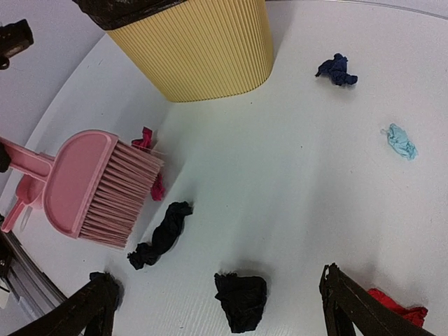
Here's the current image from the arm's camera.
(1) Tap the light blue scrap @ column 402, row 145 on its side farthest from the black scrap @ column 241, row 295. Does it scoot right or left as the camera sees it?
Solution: left
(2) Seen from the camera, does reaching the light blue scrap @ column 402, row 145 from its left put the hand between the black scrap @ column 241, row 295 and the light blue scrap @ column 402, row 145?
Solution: yes
